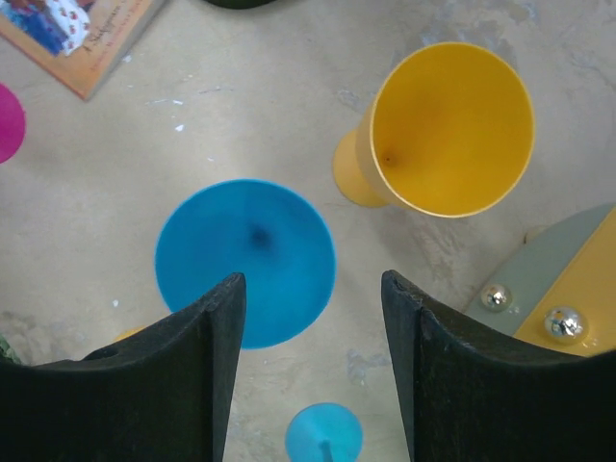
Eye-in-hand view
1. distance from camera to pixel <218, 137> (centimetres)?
around 33 centimeters
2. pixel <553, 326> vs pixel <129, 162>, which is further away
pixel <129, 162>
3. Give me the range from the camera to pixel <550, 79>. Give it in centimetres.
around 35 centimeters
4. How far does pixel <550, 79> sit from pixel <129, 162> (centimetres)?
around 39 centimeters
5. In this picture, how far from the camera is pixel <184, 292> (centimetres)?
around 19 centimeters
